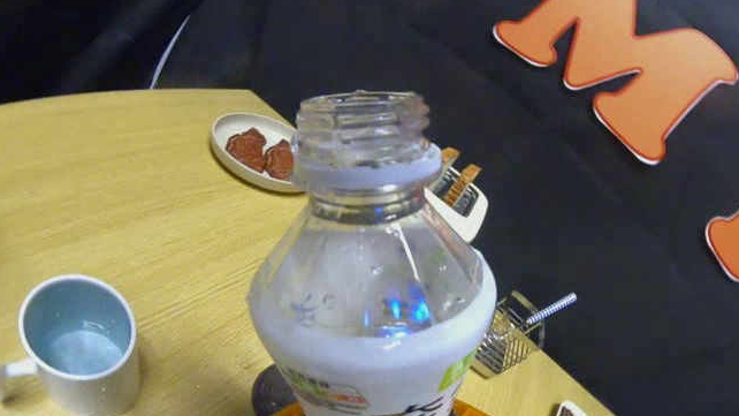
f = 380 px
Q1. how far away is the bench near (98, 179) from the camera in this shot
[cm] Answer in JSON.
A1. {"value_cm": 39.1}

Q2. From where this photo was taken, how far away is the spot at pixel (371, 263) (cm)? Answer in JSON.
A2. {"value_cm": 7.5}

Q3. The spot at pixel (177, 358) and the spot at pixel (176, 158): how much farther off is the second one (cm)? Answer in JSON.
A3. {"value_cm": 26.4}

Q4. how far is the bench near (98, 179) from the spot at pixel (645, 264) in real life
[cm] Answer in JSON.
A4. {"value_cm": 82.7}

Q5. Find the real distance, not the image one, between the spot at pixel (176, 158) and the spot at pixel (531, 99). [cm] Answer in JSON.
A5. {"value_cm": 56.8}

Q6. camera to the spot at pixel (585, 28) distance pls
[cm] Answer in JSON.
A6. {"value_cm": 48.3}

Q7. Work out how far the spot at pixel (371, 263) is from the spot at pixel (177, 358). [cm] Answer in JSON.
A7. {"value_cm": 28.0}

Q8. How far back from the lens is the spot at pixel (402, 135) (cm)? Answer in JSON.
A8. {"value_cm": 7.4}

